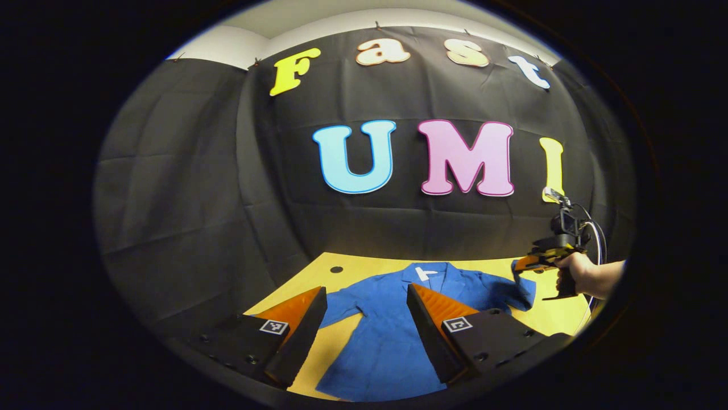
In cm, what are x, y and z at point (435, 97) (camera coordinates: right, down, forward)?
(26.1, -45.8, 49.6)

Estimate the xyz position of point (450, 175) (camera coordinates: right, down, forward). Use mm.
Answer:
(312, -142, 585)

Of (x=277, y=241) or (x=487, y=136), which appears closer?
(x=487, y=136)

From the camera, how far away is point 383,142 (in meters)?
0.616

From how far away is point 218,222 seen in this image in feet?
2.125

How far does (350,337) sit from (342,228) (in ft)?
1.766

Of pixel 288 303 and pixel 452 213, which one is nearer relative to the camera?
pixel 288 303

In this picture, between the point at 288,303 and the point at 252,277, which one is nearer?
the point at 288,303

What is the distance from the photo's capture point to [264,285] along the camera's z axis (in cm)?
79.4

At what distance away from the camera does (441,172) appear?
0.592 meters

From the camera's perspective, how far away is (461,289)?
0.453 m

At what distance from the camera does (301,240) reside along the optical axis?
91.3cm

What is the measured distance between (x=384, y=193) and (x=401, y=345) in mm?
580

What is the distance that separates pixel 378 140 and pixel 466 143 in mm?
321

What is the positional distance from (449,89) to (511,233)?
2.287 ft

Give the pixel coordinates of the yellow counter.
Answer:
(284, 296)

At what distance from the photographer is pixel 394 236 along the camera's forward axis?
0.749 m

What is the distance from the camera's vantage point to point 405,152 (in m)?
0.610
